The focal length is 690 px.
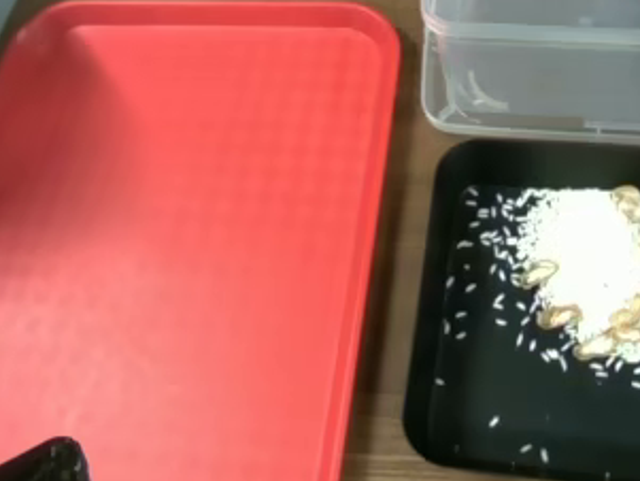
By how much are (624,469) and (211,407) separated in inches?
9.09

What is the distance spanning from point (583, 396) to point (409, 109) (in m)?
0.22

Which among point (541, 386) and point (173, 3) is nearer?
point (541, 386)

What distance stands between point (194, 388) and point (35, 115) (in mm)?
246

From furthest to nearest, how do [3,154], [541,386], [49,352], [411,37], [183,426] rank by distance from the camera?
[3,154] → [411,37] → [49,352] → [183,426] → [541,386]

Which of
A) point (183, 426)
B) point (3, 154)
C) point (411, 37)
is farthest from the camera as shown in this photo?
point (3, 154)

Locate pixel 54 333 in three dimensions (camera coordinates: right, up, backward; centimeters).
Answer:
(-16.2, -5.7, -45.6)

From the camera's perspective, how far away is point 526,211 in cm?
41.2

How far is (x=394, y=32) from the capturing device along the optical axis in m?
0.47

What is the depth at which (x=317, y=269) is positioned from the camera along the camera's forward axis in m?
0.43

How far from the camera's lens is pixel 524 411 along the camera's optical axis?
36.8 centimetres

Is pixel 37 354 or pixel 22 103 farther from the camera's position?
pixel 22 103

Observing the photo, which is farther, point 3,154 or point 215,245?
point 3,154

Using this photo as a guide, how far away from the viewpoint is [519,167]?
40.5cm

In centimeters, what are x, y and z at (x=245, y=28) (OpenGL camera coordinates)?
(-5.3, 15.6, -51.6)

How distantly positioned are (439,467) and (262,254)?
167 mm

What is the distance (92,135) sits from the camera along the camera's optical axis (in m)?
0.51

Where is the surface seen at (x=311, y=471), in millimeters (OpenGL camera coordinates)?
(-3, -126, -384)

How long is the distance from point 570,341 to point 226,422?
201 millimetres

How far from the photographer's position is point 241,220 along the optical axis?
1.494 ft

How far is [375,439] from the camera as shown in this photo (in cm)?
38.5

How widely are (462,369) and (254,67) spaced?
0.856 ft

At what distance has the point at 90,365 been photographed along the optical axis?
0.44m
